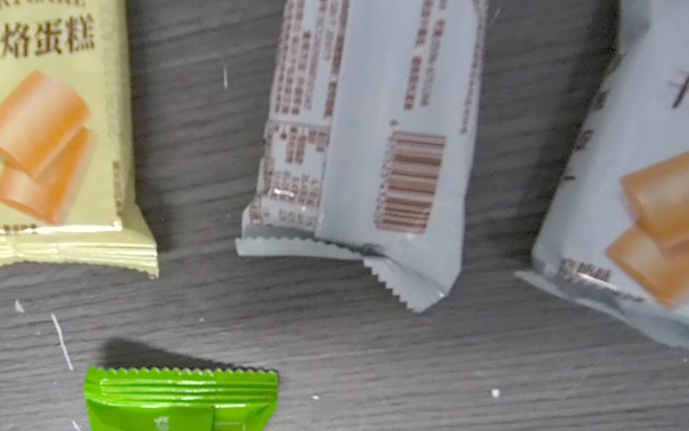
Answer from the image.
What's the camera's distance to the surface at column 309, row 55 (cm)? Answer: About 12.6 centimetres.
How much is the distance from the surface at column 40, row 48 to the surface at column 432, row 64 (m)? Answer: roughly 0.091 metres
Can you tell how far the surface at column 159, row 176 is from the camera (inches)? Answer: Around 5.5 inches.
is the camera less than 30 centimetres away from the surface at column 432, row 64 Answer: yes
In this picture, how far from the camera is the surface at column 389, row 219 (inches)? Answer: It's 5.1 inches away.
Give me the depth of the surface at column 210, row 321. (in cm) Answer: It's about 14.2 centimetres away.
